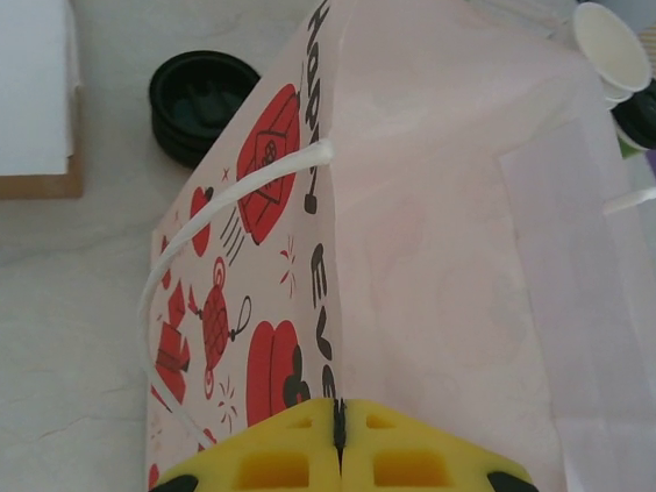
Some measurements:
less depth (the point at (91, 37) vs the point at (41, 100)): The point at (41, 100).
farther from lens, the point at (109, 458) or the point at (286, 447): The point at (109, 458).
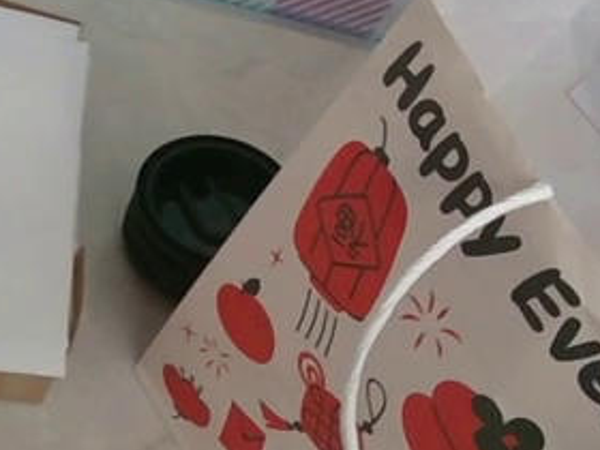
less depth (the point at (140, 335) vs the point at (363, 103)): The point at (363, 103).
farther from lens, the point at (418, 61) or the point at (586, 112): The point at (586, 112).
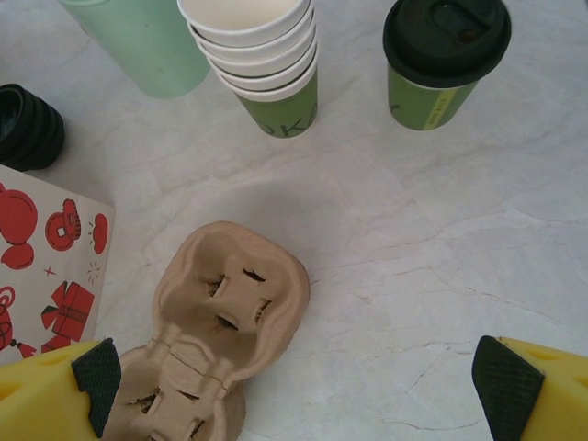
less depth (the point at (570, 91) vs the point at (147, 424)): The point at (147, 424).
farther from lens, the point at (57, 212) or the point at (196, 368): The point at (57, 212).
